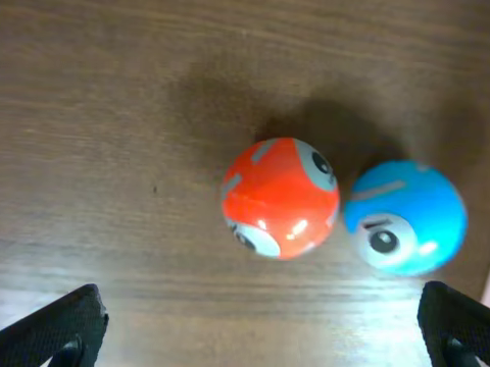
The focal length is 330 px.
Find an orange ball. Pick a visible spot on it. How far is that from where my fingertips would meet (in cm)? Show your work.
Where the fingertips would meet: at (262, 301), depth ≈ 9.5 cm
Orange ball: at (280, 199), depth ≈ 14.4 cm
Ahead = object depth - fingertip depth = 14.4 - 9.5 = 4.9 cm
Right of the fingertips ≈ 0.7 cm
Down from the fingertips ≈ -2.7 cm
Straight-line distance = √(ahead² + right² + down²) = √(4.9² + 0.7² + (-2.7)²) = 5.6 cm
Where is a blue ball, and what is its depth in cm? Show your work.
Location: (406, 216)
Opposite edges: (381, 163), (430, 271)
Size in pixels = √((430 - 381)² + (271 - 163)²) = 119 px
Physical size ≈ 5.9 cm
Distance from the camera = focal length × physical size / size in pixels = 330 × 5.9 / 119 = 16.4 cm
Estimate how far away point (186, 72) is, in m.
0.180
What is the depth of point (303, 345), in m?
0.237
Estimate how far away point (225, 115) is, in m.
0.188
